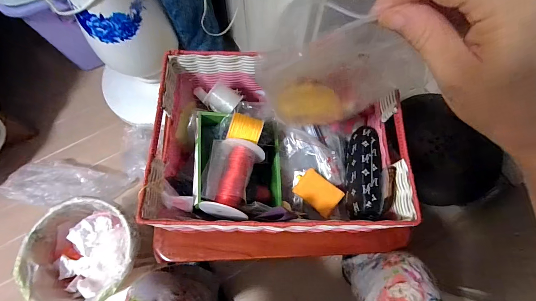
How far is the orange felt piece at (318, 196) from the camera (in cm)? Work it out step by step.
Endpoints: (298, 178), (336, 207)
Physical size ≈ 7.5 cm
Apparent size = sqrt((336 - 298)^2 + (207 - 178)^2) = 48 px
Focal length ≈ 280 px
Distance from the camera = focal length * physical size / apparent size = 280 * 7.5 / 48 = 43.8 cm
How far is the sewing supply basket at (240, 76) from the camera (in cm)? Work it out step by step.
Endpoints: (137, 201), (419, 203)
Physical size ≈ 43.2 cm
Apparent size = sqrt((419 - 137)^2 + (203 - 201)^2) = 282 px
Distance from the camera = focal length * physical size / apparent size = 280 * 43.2 / 282 = 42.9 cm
